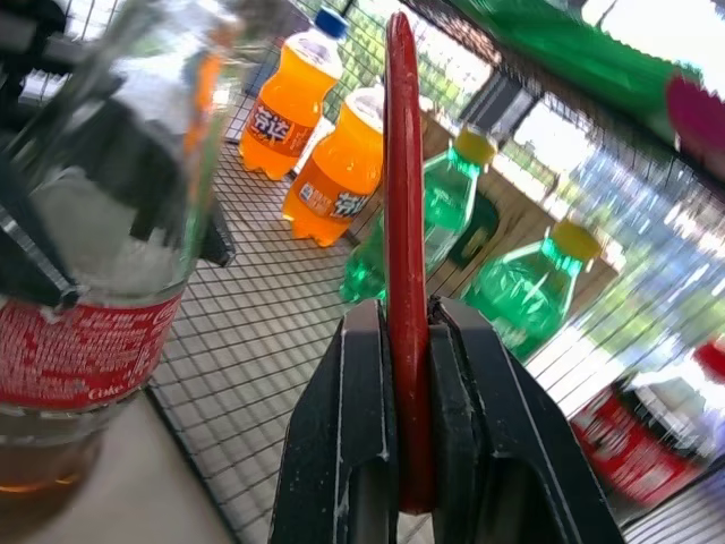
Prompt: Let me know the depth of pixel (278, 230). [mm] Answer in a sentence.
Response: Pixel (278, 230) lies at roughly 386 mm from the camera.

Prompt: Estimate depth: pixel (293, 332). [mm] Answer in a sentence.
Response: The range from the camera to pixel (293, 332) is 299 mm.

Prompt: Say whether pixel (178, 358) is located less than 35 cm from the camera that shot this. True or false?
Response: True

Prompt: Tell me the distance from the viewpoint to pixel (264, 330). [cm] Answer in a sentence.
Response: In this image, the depth of pixel (264, 330) is roughly 28.4 cm.

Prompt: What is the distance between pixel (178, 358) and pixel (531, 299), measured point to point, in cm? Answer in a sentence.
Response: The actual distance between pixel (178, 358) and pixel (531, 299) is close to 20.2 cm.

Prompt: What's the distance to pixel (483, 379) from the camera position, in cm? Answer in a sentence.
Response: The depth of pixel (483, 379) is 6.6 cm.

